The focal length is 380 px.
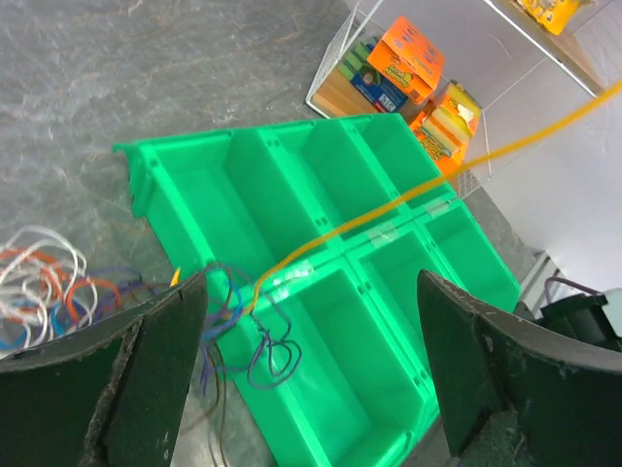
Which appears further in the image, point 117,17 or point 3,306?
point 117,17

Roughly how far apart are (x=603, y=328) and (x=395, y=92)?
41.9cm

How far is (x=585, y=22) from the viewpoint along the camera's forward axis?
594mm

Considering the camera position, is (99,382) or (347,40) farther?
(347,40)

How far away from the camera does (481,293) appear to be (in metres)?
0.510

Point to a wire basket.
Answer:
(408, 63)

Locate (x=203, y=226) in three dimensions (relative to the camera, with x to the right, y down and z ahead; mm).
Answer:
(-109, -8, 367)

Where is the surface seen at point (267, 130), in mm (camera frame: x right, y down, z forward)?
(-47, -99, 364)

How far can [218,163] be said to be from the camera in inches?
15.87

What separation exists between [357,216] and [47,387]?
41.2 cm

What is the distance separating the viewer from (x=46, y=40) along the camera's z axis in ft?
1.227

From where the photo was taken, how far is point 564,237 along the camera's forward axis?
2.371 ft

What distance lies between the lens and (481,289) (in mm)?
509

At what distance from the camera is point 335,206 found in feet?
1.565

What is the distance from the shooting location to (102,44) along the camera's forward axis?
410 mm

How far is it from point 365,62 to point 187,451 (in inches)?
22.27

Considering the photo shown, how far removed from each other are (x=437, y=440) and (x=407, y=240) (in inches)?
8.34

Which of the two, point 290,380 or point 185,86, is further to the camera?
point 185,86
